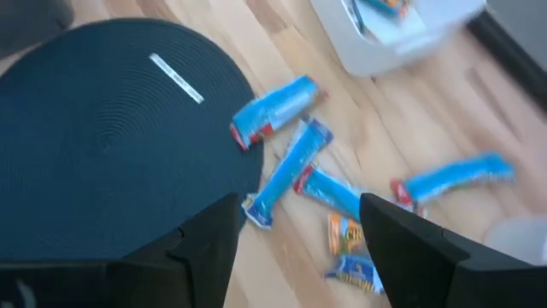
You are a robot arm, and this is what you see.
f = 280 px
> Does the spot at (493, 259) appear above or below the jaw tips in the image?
Below
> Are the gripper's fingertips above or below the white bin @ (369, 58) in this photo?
Below
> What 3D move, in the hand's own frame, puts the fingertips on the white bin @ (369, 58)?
3.6 inches to the right / 2.0 inches up / 8.5 inches forward
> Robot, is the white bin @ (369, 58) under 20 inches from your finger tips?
Yes
